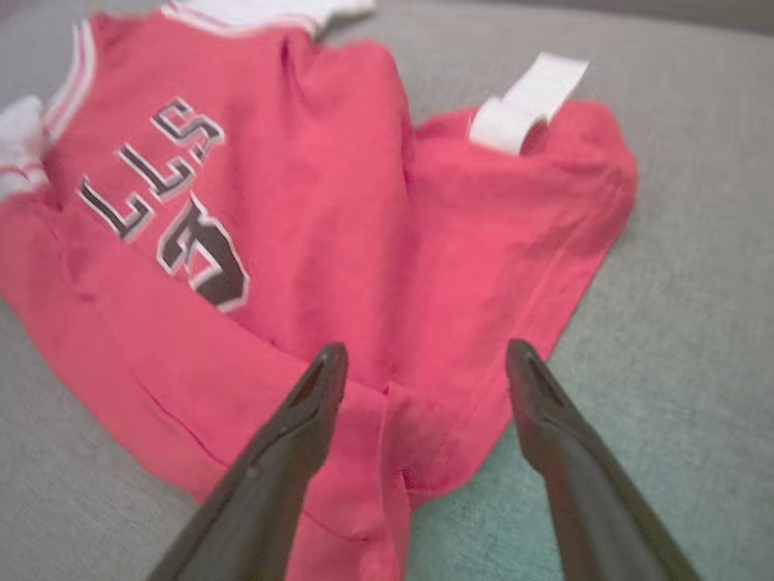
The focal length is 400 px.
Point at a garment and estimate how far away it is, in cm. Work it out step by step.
Position in the image: (213, 219)
Edges: (109, 431), (378, 46)
Apparent size = √((378 - 109)² + (431 - 46)²) = 470 px
Actual size ≈ 21.3 cm
Depth = focal length · actual size / apparent size = 400 · 21.3 / 470 = 18.1 cm
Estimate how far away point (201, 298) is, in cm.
16.8
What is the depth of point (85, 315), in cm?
18.8
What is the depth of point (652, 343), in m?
0.149
